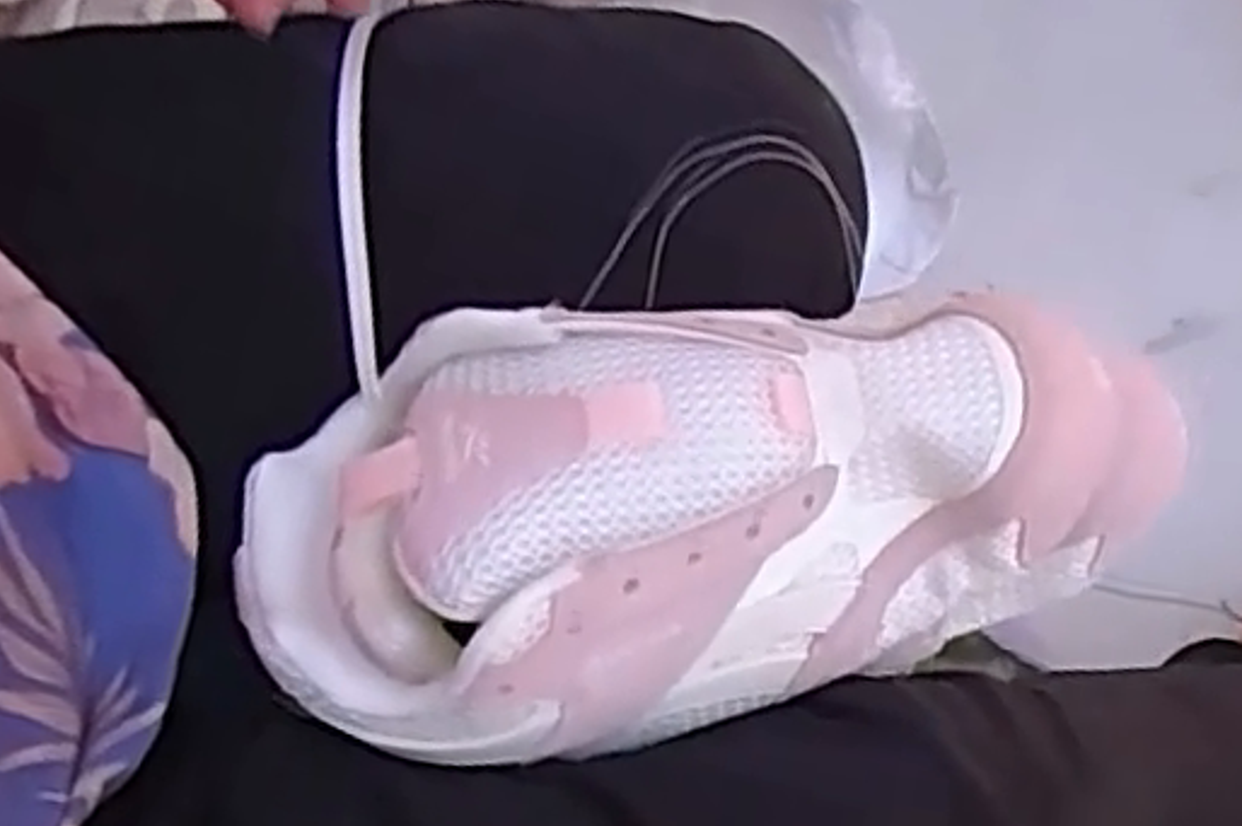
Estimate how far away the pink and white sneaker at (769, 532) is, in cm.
37.2
